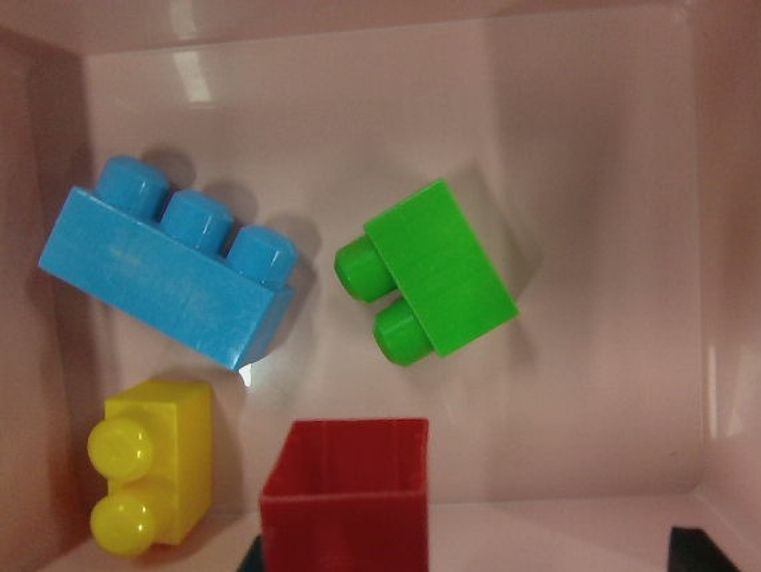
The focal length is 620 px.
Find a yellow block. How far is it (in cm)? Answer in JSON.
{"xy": [150, 447], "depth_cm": 24.4}
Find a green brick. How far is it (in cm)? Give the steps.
Location: (419, 247)
Endpoints: (383, 214), (459, 347)
Span in the image = √((459 − 383)² + (347 − 214)²) = 153 px
Actual span ≈ 6.1 cm
Distance from the camera = focal length × actual span ÷ span in the image = 620 × 6.1 ÷ 153 = 24.7 cm
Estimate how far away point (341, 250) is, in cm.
26.1
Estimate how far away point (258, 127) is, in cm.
28.0
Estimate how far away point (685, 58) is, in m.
0.272
